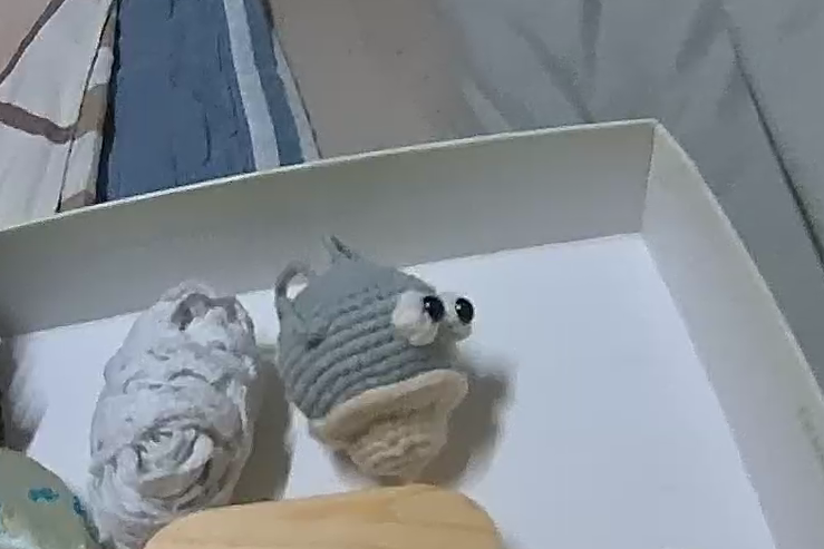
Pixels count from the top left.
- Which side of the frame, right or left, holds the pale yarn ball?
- Left.
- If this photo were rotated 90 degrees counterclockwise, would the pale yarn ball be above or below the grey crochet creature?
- Below.
